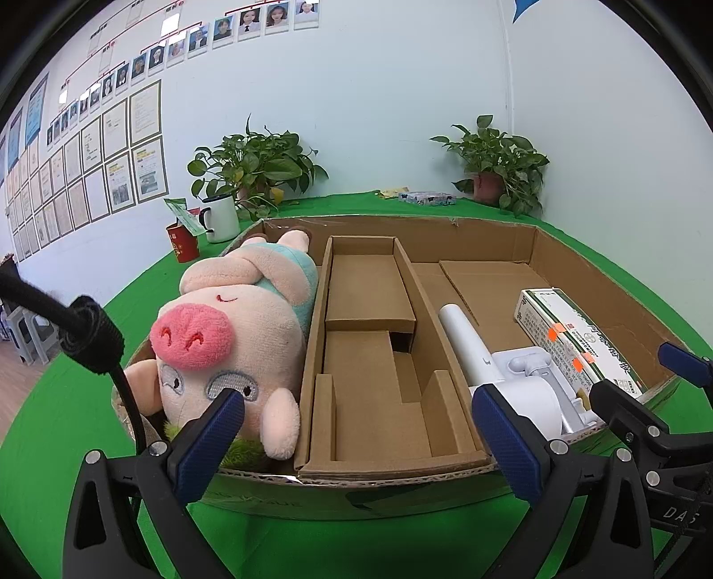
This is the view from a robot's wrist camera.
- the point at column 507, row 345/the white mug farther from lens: the white mug
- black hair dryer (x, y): black hair dryer not found
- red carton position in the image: no red carton visible
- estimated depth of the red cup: 18.1in
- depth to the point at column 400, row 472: 3.2in
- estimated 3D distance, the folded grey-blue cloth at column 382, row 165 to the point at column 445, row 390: not found
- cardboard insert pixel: column 370, row 352
